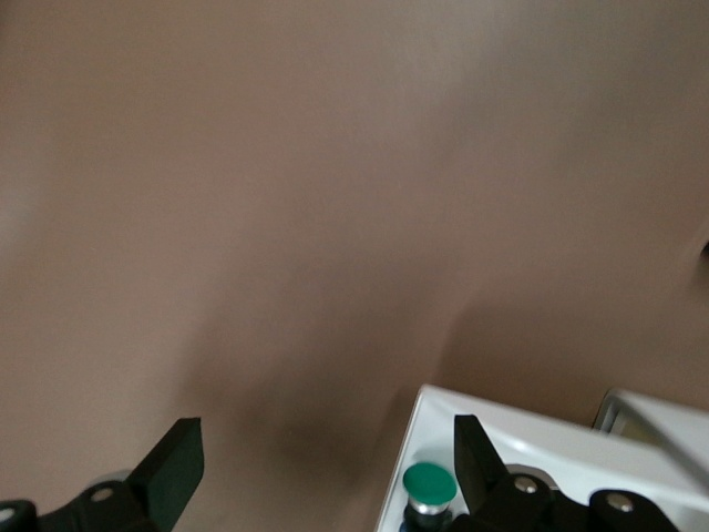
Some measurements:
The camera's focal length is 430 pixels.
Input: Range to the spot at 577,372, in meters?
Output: It's about 0.385 m away.
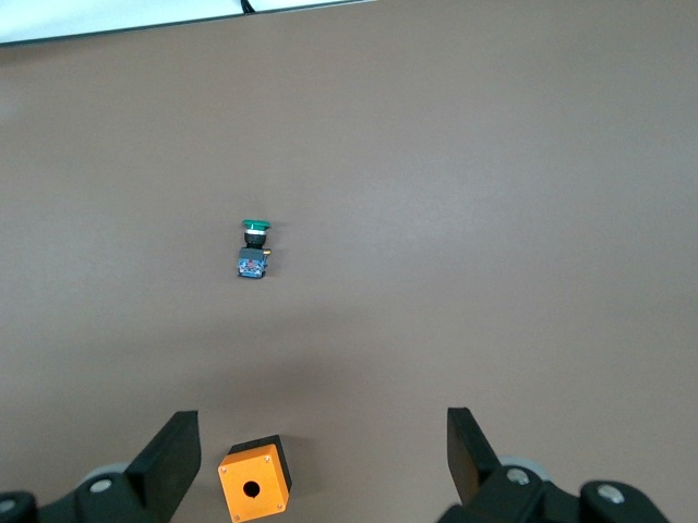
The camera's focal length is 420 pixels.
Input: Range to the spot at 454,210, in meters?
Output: It's about 0.593 m away.
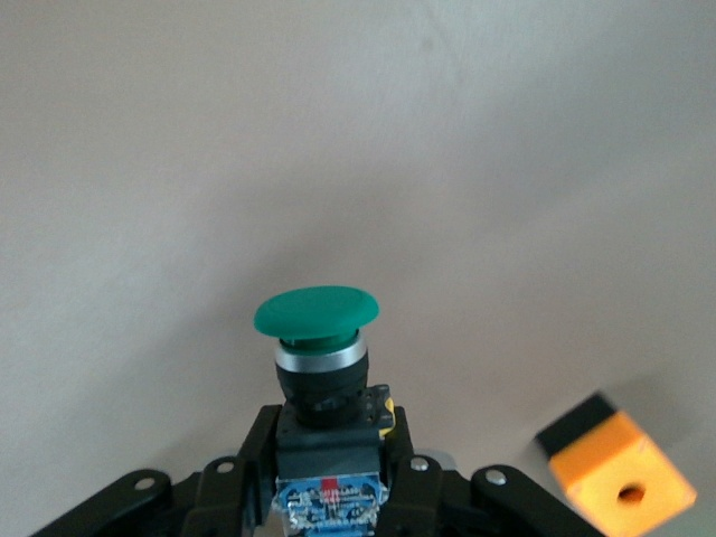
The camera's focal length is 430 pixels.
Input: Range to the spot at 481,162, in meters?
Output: It's about 0.316 m away.
